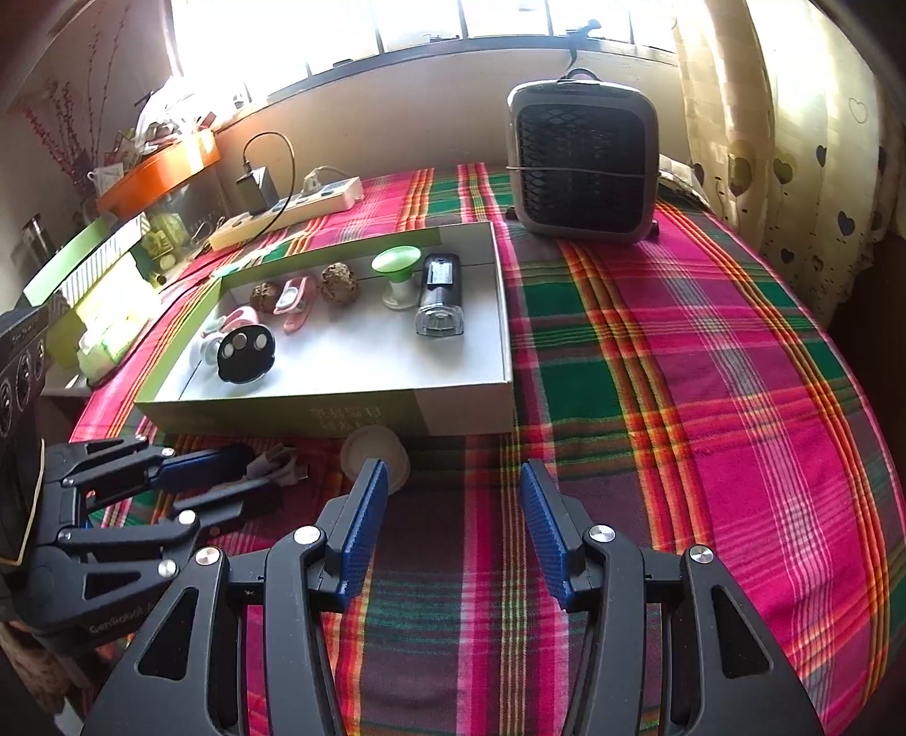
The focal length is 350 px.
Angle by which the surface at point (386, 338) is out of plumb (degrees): 89
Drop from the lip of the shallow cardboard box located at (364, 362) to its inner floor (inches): 1.4
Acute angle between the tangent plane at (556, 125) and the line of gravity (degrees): 5
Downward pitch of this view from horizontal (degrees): 47
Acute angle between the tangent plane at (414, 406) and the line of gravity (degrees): 1
